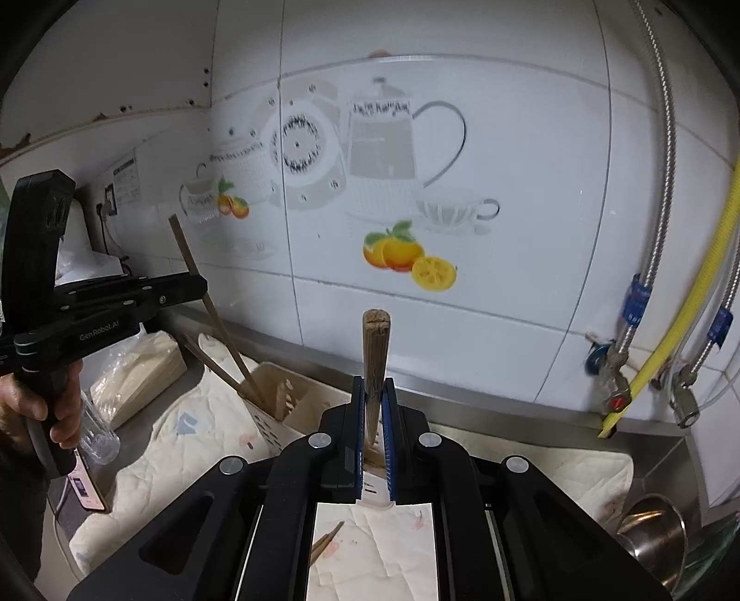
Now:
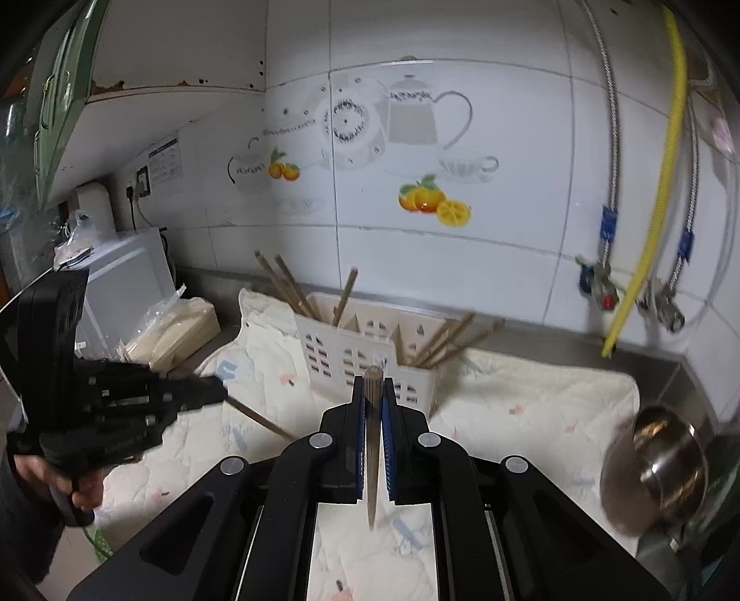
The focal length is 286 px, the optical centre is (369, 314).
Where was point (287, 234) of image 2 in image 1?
[242, 279]
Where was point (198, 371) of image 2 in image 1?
[157, 425]
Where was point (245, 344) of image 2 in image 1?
[207, 393]
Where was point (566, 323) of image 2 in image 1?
[562, 402]
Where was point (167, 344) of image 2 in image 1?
[132, 388]
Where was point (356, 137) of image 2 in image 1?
[310, 166]
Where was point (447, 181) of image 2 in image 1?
[427, 231]
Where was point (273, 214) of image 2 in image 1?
[226, 254]
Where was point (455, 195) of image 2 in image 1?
[437, 250]
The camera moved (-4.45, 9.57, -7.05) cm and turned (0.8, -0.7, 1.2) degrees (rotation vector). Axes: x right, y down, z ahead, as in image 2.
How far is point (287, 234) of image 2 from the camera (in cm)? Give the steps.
Match in image 1: (242, 279)
Lens distortion: too large to triangulate
Depth ≈ 46.9 cm
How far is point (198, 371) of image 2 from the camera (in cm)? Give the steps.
Match in image 1: (157, 425)
Lens distortion: too large to triangulate
Depth ≈ 43.4 cm
